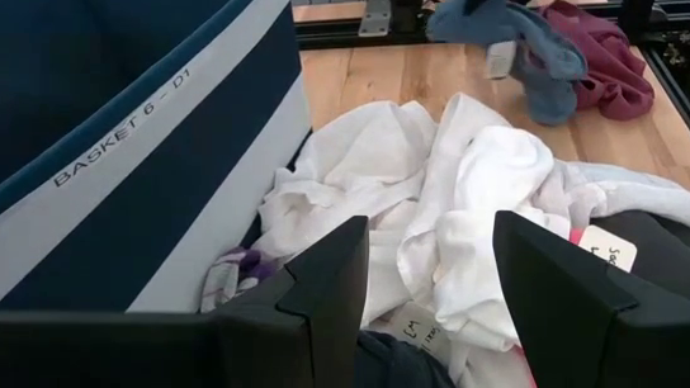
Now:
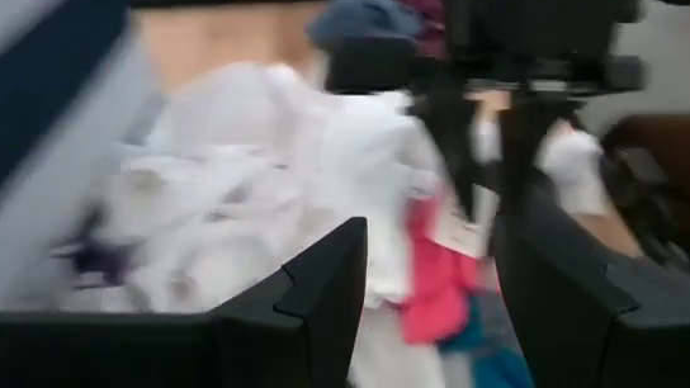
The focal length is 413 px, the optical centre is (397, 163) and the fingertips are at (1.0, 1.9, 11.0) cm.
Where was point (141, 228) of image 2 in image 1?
[291, 244]
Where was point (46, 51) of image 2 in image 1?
[245, 92]
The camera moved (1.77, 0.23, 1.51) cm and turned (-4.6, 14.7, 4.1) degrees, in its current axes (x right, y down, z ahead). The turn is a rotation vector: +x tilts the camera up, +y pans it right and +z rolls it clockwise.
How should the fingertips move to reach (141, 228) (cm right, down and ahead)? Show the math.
Same point in image 1: (291, 244)
Lens distortion: small, but there's too little parallax to triangulate reliably
Depth ~ 29.3 cm
Right of the camera ~ -18.4 cm
Down from the camera ~ 4.7 cm
Offset = (right, down, depth) - fingertips = (-18.4, 4.7, 29.3) - (1.0, 1.9, 11.0) = (-19.4, 2.8, 18.3) cm
Is that point where the fingertips would close? no
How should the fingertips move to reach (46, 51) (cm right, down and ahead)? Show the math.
Same point in image 1: (245, 92)
Lens distortion: too large to triangulate
Depth ~ 23.5 cm
Right of the camera ~ -20.3 cm
Down from the camera ~ -6.5 cm
Offset = (right, down, depth) - fingertips = (-20.3, -6.5, 23.5) - (1.0, 1.9, 11.0) = (-21.3, -8.4, 12.5) cm
Is that point where the fingertips would close? no
